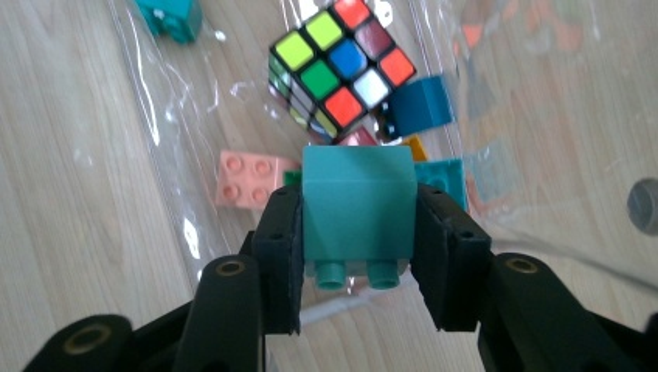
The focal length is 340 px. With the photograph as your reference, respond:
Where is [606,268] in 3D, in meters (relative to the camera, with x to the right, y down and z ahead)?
(0.222, 0.066, 0.268)

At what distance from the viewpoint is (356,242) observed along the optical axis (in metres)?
0.090

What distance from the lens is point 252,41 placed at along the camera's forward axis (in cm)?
21.9

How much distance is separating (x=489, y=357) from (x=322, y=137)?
0.503 ft

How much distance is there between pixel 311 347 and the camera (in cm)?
21.9

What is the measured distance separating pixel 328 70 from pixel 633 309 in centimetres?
31.1

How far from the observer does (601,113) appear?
0.273 metres

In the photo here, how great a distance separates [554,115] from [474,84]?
0.074m

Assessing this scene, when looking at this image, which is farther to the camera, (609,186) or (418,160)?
(609,186)

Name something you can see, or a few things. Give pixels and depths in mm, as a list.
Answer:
- colourful puzzle cube [337,65]: 169 mm
- pink brick [242,177]: 196 mm
- teal brick [357,203]: 90 mm

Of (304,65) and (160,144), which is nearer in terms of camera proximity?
(304,65)

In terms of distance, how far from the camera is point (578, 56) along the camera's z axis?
270mm

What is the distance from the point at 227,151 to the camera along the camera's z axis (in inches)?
7.69

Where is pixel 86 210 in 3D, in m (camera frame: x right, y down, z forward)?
(-0.142, 0.014, 0.197)

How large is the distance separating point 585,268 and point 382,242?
26.1cm

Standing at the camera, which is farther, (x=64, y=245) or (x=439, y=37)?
(x=439, y=37)

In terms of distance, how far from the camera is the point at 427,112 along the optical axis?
208mm

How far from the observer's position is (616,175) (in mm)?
274
